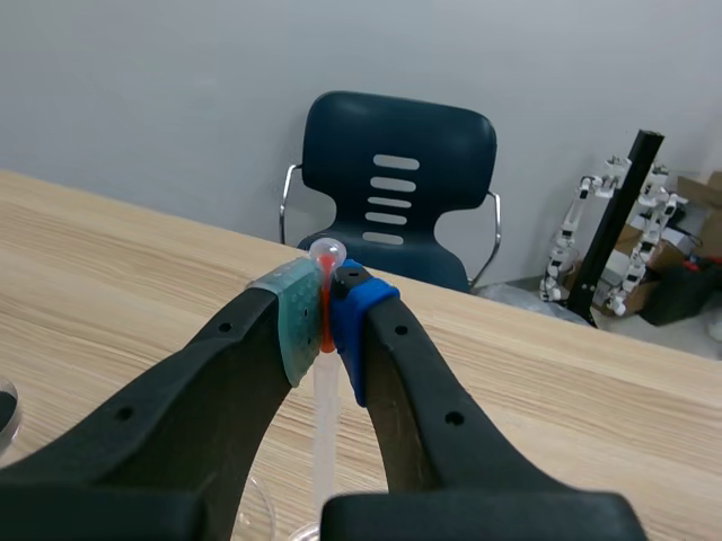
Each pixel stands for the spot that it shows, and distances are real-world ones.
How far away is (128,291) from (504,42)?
3.715 feet

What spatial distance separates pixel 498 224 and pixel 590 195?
682mm

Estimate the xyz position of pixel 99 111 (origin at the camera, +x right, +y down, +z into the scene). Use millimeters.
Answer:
(-570, -334, 928)

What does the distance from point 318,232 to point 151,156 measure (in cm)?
43.0

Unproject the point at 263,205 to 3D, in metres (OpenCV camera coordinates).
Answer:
(-0.279, -0.166, 1.180)

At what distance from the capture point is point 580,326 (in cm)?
45.7

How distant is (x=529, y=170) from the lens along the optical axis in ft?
4.699

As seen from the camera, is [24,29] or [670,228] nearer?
[24,29]

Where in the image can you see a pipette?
(325, 417)

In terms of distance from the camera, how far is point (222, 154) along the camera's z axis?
3.507 ft

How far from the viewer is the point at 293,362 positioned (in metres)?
0.112

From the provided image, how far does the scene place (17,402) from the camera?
0.287 m

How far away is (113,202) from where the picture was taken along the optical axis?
546mm

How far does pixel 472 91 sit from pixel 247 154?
62.9 centimetres

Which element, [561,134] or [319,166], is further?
[561,134]

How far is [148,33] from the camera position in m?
0.878

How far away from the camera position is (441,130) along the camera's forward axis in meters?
1.008

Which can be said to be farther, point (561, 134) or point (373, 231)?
point (561, 134)
